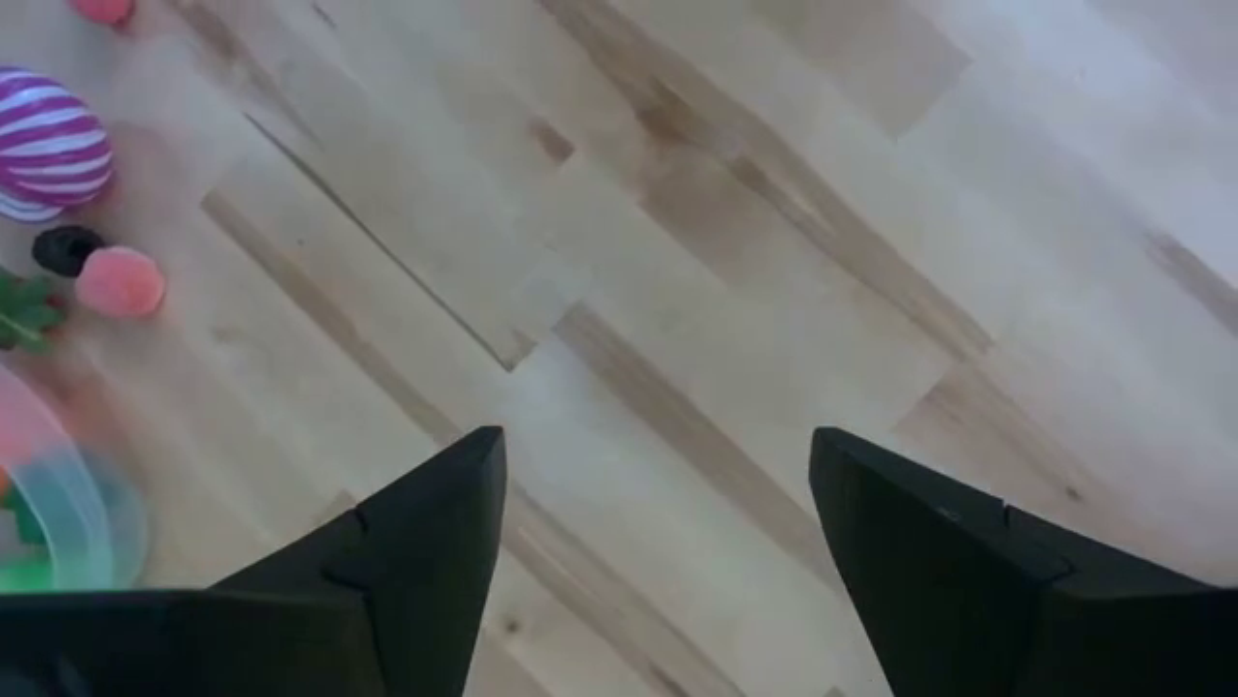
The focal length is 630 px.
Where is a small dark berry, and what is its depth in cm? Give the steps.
Pixel: (66, 242)
Endpoints: (47, 268), (82, 227)
Span in the image = √((82 − 47)² + (268 − 227)²) = 54 px
Actual span ≈ 2.2 cm
Distance = focal length × actual span / span in the image = 630 × 2.2 / 54 = 25.7 cm
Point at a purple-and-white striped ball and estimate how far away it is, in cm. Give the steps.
Pixel: (53, 136)
Endpoints: (57, 82), (57, 215)
Span in the image = 215 − 82 = 133 px
Actual span ≈ 5.6 cm
Distance = focal length × actual span / span in the image = 630 × 5.6 / 133 = 26.5 cm
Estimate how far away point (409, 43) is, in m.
0.270
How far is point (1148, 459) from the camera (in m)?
0.246
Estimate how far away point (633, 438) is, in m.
0.263
